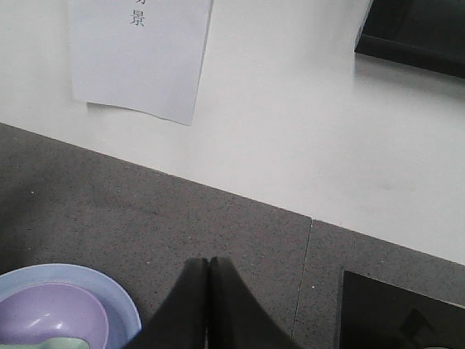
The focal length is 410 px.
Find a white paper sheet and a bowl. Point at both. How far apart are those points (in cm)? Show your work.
White paper sheet: pixel (138, 49), depth ~ 63.9 cm
Bowl: pixel (42, 312), depth ~ 47.8 cm
Gap in the image plane ~ 36.7 cm
Depth gap = 63.9 - 47.8 = 16.1 cm
Total distance = sqrt(gap in the image plane**2 + depth gap**2) = sqrt(36.7**2 + 16.1**2) = 40.1 cm
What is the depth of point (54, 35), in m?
0.680
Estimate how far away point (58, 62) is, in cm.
70.8
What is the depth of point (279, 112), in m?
0.636
